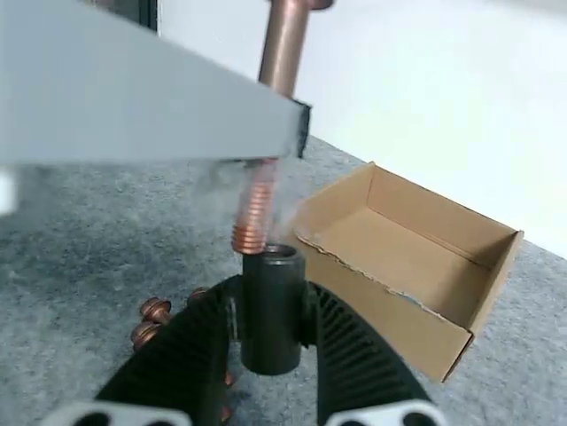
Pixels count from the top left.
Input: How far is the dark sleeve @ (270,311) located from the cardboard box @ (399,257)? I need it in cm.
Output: 26.4 cm
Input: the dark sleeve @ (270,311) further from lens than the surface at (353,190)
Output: no
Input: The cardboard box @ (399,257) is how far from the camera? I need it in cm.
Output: 35.6 cm
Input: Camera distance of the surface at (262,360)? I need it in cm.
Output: 11.5 cm
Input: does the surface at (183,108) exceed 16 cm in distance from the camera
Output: no
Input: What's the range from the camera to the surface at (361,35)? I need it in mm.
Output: 472 mm
